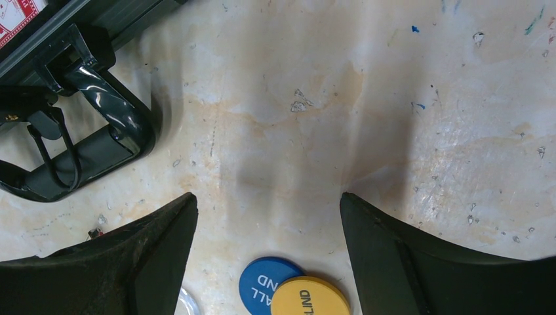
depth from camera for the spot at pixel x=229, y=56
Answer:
15.4 cm
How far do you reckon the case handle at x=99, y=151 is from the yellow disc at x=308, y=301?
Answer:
15.3 cm
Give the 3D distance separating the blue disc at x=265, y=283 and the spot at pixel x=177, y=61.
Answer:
14.3 cm
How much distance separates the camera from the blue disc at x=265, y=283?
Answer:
17.5 cm
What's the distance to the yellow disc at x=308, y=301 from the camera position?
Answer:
16.5 cm
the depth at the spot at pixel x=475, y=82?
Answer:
12.4 cm
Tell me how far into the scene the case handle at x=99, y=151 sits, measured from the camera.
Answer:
16.9 cm
